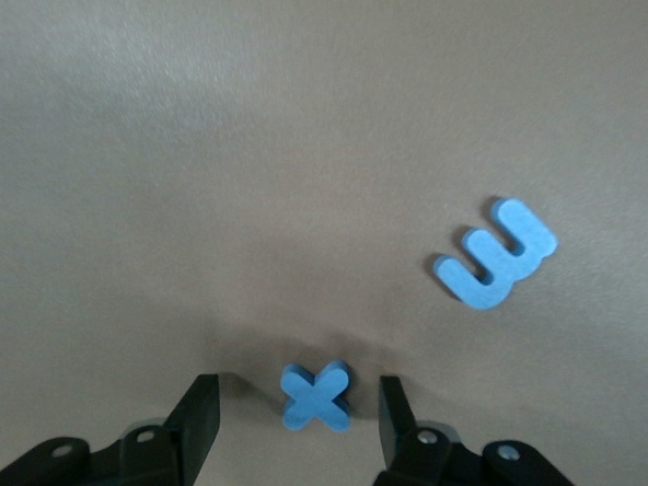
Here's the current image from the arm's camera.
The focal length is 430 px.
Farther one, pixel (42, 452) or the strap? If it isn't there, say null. null
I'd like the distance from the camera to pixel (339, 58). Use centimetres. about 14.0 cm
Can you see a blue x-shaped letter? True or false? true
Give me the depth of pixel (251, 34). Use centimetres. about 14.0 cm
